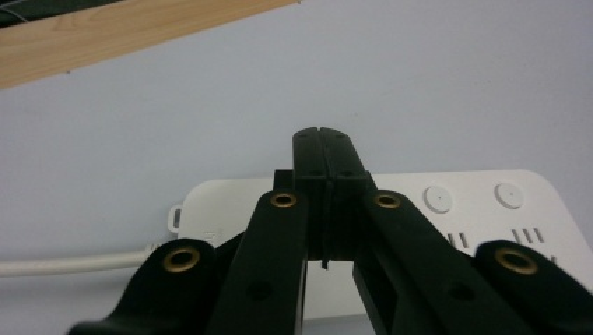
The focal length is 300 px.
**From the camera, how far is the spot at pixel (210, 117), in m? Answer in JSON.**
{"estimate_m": 0.212}

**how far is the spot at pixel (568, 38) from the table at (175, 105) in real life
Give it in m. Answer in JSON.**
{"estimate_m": 0.377}

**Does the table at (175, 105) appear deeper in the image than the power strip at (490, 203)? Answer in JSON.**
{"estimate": true}

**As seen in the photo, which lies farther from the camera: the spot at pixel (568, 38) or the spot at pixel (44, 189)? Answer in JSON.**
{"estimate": "spot at pixel (568, 38)"}

